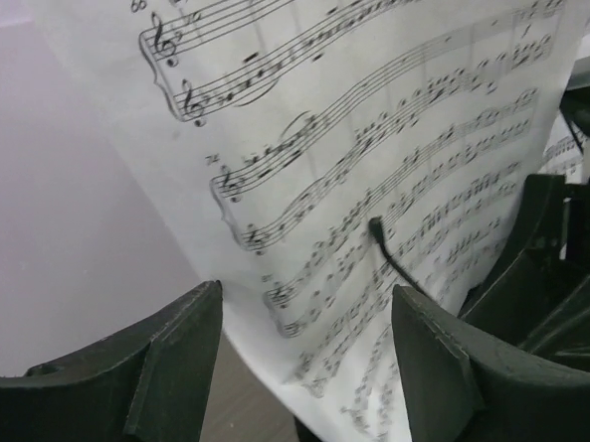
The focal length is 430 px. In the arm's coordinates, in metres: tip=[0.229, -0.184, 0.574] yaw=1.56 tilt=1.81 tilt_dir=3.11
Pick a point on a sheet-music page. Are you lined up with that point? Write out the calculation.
Sheet-music page: pixel (369, 149)
Spot straight below the gripper: (319, 396)
Gap right in the image ≈ 0.027 m
Gap up in the image ≈ 0.048 m
Image right, in the arm's axes = (cos(yaw), sin(yaw)) = (cos(1.56), sin(1.56)) = (0.011, 1.000)
Image up, in the arm's axes = (-sin(yaw), cos(yaw)) = (-1.000, 0.011)
Move = gap right × image right + gap up × image up = 0.027 × (0.011, 1.000) + 0.048 × (-1.000, 0.011) = (-0.048, 0.028) m
New position = tip + move = (0.229, -0.184) + (-0.048, 0.028) = (0.181, -0.156) m
Distance to move = √((-0.048)² + 0.028²) = 0.056 m
Lined up (within 0.02 m)? 0.056 ≥ 0.02, so no
